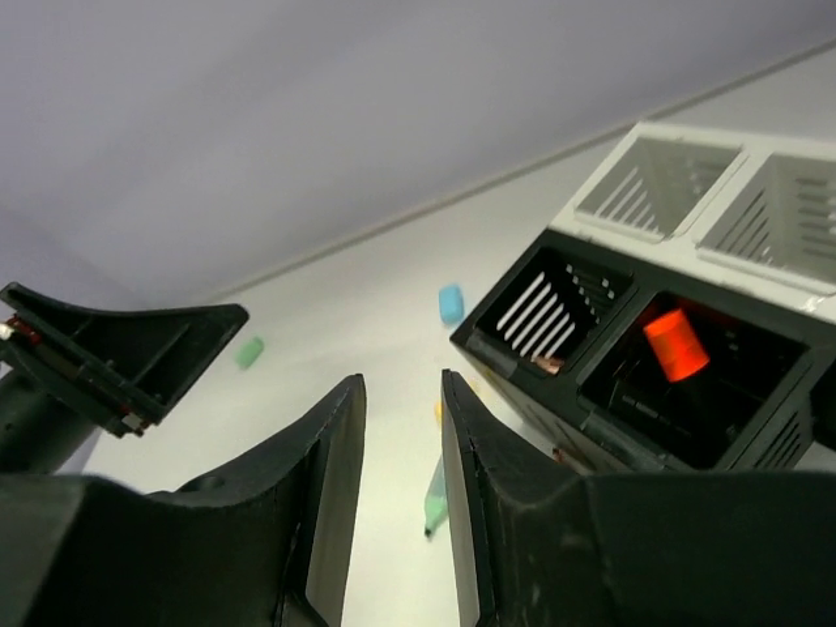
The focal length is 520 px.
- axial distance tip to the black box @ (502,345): 11.0 centimetres
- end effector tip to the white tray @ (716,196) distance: 24.6 centimetres
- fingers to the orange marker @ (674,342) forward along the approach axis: 8.2 centimetres
